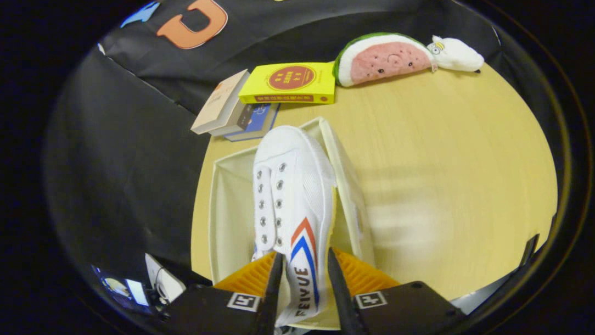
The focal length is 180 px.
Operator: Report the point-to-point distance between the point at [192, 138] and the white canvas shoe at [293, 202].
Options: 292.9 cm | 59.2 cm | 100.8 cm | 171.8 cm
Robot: 100.8 cm
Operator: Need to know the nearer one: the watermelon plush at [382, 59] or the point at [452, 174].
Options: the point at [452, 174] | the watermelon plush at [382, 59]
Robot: the point at [452, 174]
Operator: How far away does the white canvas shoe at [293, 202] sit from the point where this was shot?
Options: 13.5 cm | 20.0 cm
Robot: 13.5 cm
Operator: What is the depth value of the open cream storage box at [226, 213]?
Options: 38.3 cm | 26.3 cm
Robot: 26.3 cm
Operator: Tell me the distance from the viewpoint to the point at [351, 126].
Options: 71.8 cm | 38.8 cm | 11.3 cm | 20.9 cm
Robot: 38.8 cm
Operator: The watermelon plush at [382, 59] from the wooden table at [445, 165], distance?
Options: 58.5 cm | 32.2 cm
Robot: 32.2 cm
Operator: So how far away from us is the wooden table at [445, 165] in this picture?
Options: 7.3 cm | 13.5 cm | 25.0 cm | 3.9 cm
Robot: 25.0 cm
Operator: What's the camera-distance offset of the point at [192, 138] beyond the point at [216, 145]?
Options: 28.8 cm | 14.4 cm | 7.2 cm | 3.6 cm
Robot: 28.8 cm
